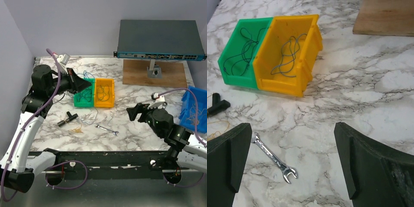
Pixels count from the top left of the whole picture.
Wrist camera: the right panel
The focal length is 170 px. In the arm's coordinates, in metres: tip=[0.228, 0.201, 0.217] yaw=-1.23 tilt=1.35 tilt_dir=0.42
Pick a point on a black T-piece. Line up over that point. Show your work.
Black T-piece: at (208, 110)
Spot straight below the gripper: (336, 159)
Offset right in the image ≈ -0.329 m
Offset up in the image ≈ 0.147 m
Image right, in the arm's axes = (cos(yaw), sin(yaw)) = (cos(-1.23), sin(-1.23)) = (0.334, -0.942)
Image up, in the arm's axes = (-sin(yaw), cos(yaw)) = (0.942, 0.334)
Move = offset right × image right + offset up × image up = -0.329 × (0.334, -0.942) + 0.147 × (0.942, 0.334) = (0.029, 0.359) m
New position = tip + move = (0.228, 0.201) + (0.029, 0.359) = (0.257, 0.560) m
Length of the move = √(0.029² + 0.359²) = 0.360 m
Lined up before moving (within 0.02 m)? 0.360 ≥ 0.02, so no
